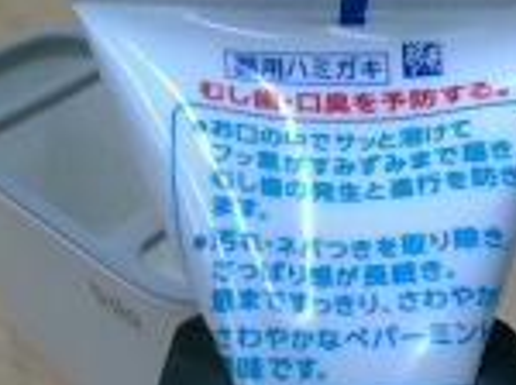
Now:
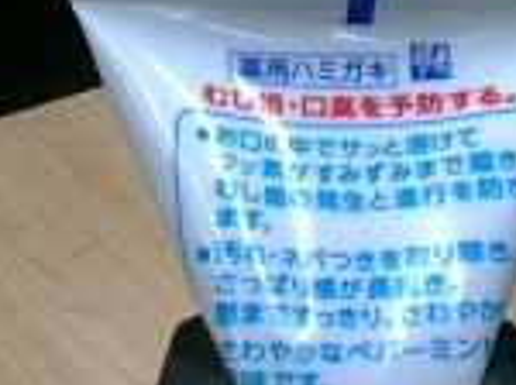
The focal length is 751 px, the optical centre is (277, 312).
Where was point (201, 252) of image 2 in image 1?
moved
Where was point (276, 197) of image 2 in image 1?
moved
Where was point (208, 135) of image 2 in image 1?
moved
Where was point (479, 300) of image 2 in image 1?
moved
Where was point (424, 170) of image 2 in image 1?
moved
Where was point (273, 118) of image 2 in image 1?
moved
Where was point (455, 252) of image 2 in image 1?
moved
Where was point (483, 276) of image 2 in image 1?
moved
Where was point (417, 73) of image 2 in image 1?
moved
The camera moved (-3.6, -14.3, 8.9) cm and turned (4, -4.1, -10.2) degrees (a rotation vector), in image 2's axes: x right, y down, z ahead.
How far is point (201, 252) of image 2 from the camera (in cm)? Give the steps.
In image 1: it moved, so can't triangulate
Estimated depth ≈ 8.2 cm
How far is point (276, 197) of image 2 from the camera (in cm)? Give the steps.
In image 1: it moved, so can't triangulate
Estimated depth ≈ 8.0 cm
